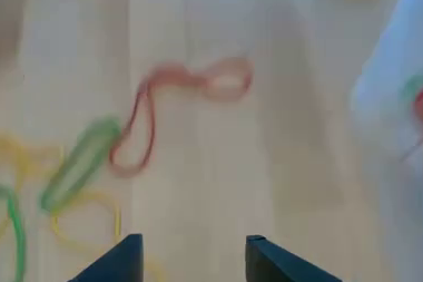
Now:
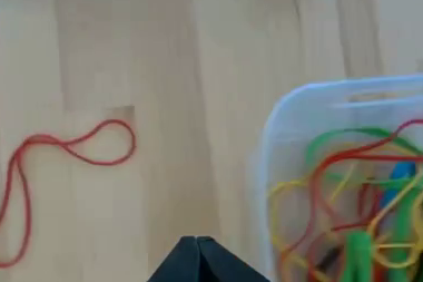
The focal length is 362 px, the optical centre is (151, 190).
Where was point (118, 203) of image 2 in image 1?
[237, 123]
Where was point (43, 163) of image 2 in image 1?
[169, 90]
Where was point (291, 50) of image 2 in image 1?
[375, 22]
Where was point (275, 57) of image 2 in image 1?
[363, 25]
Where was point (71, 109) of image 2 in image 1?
[195, 53]
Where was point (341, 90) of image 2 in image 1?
out of view
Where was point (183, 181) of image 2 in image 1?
[295, 108]
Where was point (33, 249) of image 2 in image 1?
[157, 158]
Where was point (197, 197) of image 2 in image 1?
[309, 121]
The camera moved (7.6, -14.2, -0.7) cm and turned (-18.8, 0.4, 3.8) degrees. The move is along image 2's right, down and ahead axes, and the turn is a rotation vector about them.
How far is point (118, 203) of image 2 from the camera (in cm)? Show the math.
Match in image 1: (237, 123)
Lens distortion: small
With the camera's turn undone = (237, 123) rotated by (18.8, -0.4, -3.8) degrees = (236, -19)
Parallax in y = -19 − 203 = -222 px
Pixels from centre = -19 − 190 = -209 px
Depth = (focal length × move down − pixels from centre × move ahead) ÷ parallax = (362 × (-14.2) − (-209) × (-0.7)) ÷ (-222) = (-5140.4 − 146.3) ÷ (-222) = -5286.7 ÷ (-222) = 23.8 cm
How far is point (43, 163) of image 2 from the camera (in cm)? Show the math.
Match in image 1: (169, 90)
Lens distortion: small
With the camera's turn undone = (169, 90) rotated by (18.8, -0.4, -3.8) degrees = (157, -57)
Parallax in y = -57 − 163 = -220 px
Pixels from centre = -57 − 190 = -247 px
Depth = (focal length × move down − pixels from centre × move ahead) ÷ parallax = (362 × (-14.2) − (-247) × (-0.7)) ÷ (-220) = (-5140.4 − 172.9) ÷ (-220) = -5313.3 ÷ (-220) = 24.2 cm
